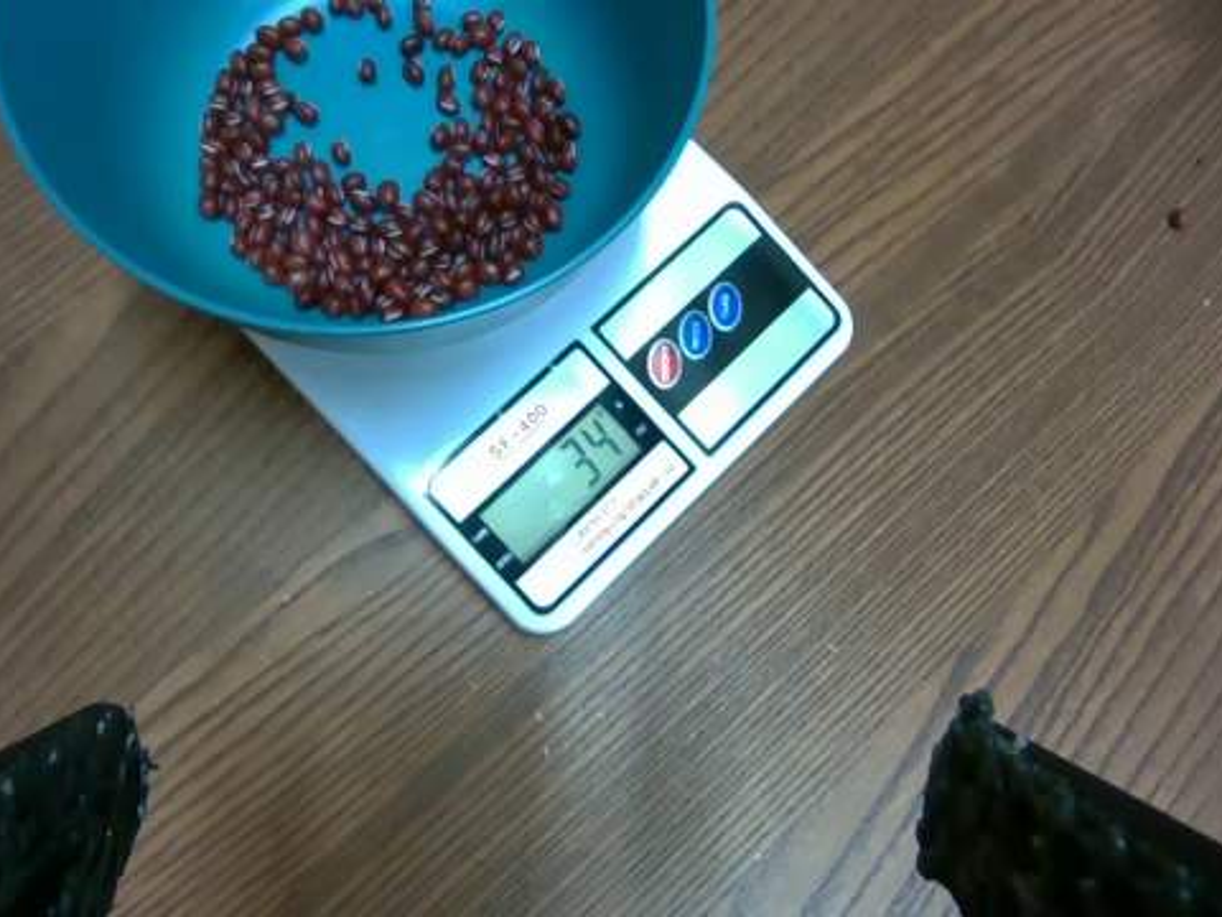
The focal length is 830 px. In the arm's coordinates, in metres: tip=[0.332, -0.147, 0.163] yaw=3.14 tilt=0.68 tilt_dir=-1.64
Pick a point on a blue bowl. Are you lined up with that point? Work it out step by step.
Blue bowl: at (105, 64)
Spot straight below the gripper: (514, 686)
Offset right in the image ≈ -0.112 m
Offset up in the image ≈ 0.161 m
Image right, in the arm's axes = (cos(yaw), sin(yaw)) = (cos(3.14), sin(3.14)) = (-1.000, 0.002)
Image up, in the arm's axes = (-sin(yaw), cos(yaw)) = (-0.002, -1.000)
Move = offset right × image right + offset up × image up = -0.112 × (-1.000, 0.002) + 0.161 × (-0.002, -1.000) = (0.112, -0.161) m
New position = tip + move = (0.332, -0.147) + (0.112, -0.161) = (0.444, -0.308) m
Distance to move = √(0.112² + (-0.161)²) = 0.196 m
Lined up (within 0.02 m)? 0.196 ≥ 0.02, so no
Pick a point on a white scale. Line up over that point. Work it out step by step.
White scale: at (553, 419)
Spot straight below the gripper: (514, 686)
Offset right in the image ≈ 0.011 m
Offset up in the image ≈ 0.082 m
Image right, in the arm's axes = (cos(yaw), sin(yaw)) = (cos(3.14), sin(3.14)) = (-1.000, 0.002)
Image up, in the arm's axes = (-sin(yaw), cos(yaw)) = (-0.002, -1.000)
Move = offset right × image right + offset up × image up = 0.011 × (-1.000, 0.002) + 0.082 × (-0.002, -1.000) = (-0.011, -0.082) m
New position = tip + move = (0.332, -0.147) + (-0.011, -0.082) = (0.321, -0.229) m
Distance to move = √((-0.011)² + (-0.082)²) = 0.083 m
Lined up already (within 0.02 m)? 0.083 ≥ 0.02, so no
